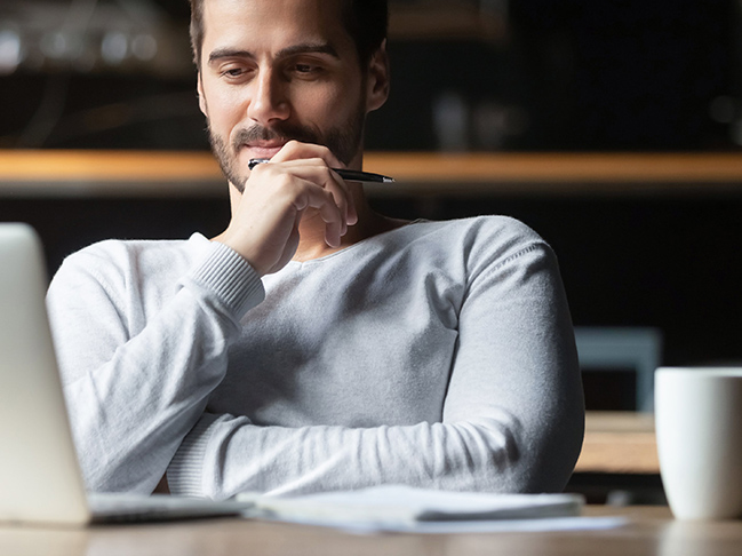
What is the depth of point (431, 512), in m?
1.801
